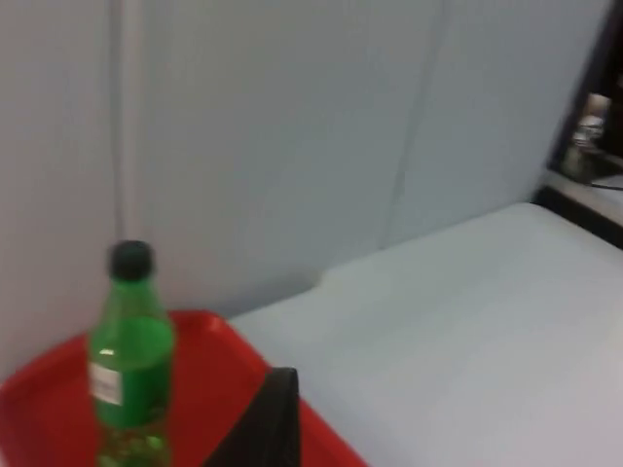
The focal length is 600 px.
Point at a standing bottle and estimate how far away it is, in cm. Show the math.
Position in the image: (129, 360)
Edge pixels: (89, 353), (172, 353)
Size in the image = 172 - 89 = 83 px
True size ≈ 5.8 cm
Distance from the camera = focal length × true size / size in the image = 600 × 5.8 / 83 = 41.9 cm
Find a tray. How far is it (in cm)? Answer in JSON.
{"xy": [224, 390], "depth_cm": 61.9}
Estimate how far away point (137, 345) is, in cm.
42.6
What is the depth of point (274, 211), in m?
0.696
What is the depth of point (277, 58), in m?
0.576
